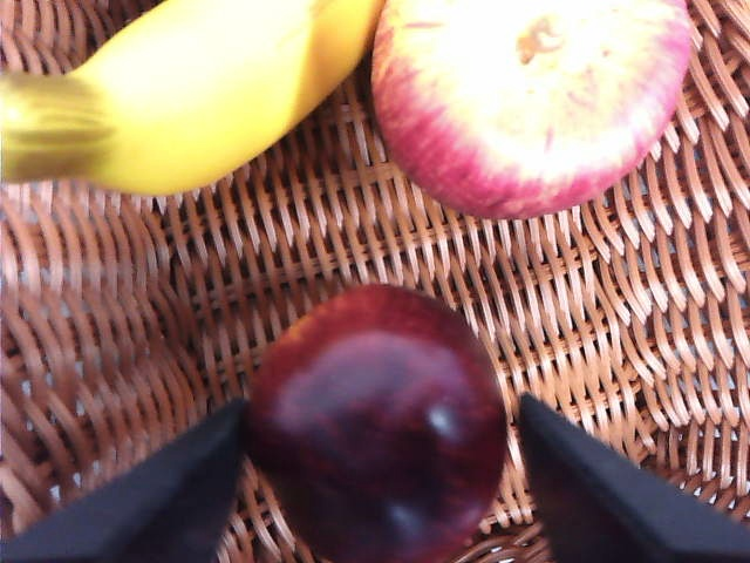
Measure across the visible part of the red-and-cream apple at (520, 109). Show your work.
Physical span ≈ 6.3 cm
Edge pixels: (375, 109), (675, 109)
Apparent span = 675 − 375 = 300 px
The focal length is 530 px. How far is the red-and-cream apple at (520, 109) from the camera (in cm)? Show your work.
Depth = focal length × physical span ÷ apparent span = 530 × 6.3 ÷ 300 = 11.1 cm
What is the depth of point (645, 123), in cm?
10.6
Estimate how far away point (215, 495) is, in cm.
10.2
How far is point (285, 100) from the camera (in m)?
0.127
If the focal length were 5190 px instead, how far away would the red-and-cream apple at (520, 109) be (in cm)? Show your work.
Depth = focal length × physical span ÷ apparent span = 5190 × 6.3 ÷ 300 = 109.0 cm
